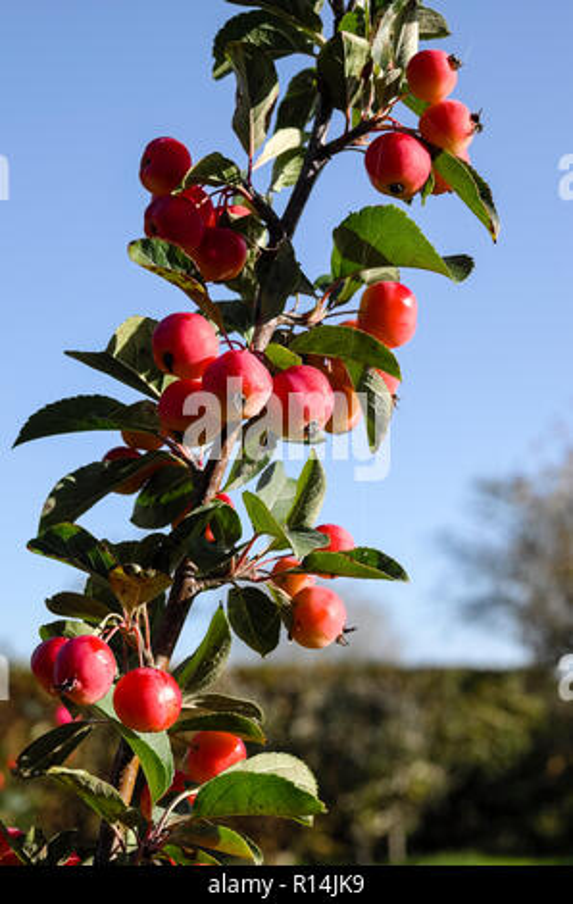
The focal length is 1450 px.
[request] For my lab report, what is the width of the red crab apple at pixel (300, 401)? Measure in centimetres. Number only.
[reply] 2.9
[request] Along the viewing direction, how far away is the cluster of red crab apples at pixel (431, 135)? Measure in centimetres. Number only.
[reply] 58.9
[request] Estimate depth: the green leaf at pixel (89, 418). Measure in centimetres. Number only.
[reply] 57.9
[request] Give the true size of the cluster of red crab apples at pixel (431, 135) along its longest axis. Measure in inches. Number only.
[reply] 2.4
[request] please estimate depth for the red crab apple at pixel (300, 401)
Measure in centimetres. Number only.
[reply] 54.4
